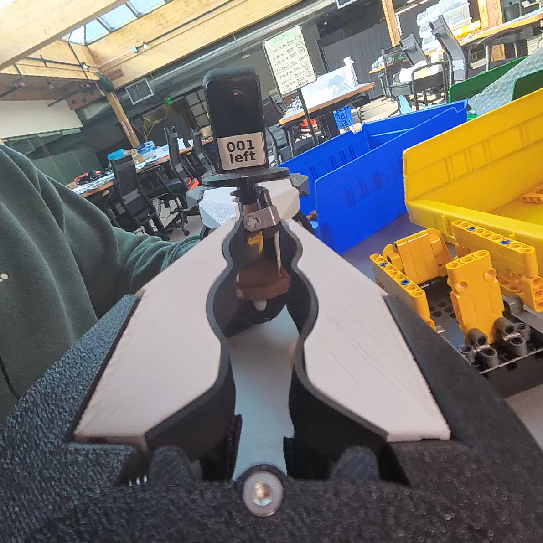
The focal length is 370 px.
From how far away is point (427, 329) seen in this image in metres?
0.086

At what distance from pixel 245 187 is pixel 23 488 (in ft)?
0.808

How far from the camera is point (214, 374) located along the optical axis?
0.074 meters

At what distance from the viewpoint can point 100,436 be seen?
0.209ft

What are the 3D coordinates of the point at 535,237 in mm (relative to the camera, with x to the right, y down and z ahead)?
(179, -24, 251)

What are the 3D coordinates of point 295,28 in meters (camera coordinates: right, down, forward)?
(0.138, -1.401, 2.053)

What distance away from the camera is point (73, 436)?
0.063 meters

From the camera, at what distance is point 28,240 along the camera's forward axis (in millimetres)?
312

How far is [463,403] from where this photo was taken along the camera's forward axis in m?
0.070

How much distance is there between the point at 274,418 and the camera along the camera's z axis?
0.877 ft

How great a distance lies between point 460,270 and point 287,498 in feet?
0.588

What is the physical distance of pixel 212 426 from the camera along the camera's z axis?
0.240 ft

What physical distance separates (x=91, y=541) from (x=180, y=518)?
1.1 cm

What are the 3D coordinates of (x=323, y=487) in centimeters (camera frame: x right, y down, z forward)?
(0.7, 3.1, 5.4)

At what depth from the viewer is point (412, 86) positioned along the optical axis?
2301 mm
